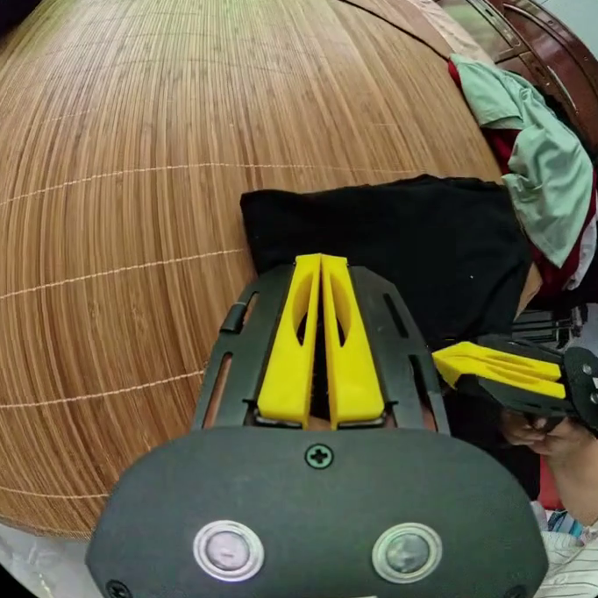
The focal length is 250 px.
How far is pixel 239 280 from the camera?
14.9 centimetres

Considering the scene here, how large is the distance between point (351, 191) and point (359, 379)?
0.147 metres

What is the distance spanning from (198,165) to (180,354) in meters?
0.120

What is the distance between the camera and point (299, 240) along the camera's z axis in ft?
0.508

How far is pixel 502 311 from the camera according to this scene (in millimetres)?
244

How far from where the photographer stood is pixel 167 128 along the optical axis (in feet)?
0.440

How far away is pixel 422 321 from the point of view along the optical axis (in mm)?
194

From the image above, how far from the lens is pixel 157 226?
0.428 feet

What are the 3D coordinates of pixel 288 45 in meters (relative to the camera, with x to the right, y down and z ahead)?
(-0.018, -0.286, 0.186)

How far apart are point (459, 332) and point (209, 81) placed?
0.315m

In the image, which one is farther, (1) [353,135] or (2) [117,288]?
(1) [353,135]

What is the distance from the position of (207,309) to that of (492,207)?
39.1cm

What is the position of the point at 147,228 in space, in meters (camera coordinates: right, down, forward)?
(-0.091, -0.039, 0.128)

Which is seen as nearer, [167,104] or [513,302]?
[167,104]

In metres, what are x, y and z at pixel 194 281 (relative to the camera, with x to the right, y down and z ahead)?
(-0.061, -0.009, 0.137)

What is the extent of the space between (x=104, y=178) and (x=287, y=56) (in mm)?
226

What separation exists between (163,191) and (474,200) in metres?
0.349

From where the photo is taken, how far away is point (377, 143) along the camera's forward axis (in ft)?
0.715

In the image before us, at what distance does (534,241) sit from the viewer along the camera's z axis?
1.206 feet

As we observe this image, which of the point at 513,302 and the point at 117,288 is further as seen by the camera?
the point at 513,302

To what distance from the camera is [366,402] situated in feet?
0.216

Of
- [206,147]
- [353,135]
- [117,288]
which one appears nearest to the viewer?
[117,288]

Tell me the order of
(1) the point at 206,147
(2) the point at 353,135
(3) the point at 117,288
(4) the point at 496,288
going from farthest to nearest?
(4) the point at 496,288 > (2) the point at 353,135 > (1) the point at 206,147 > (3) the point at 117,288
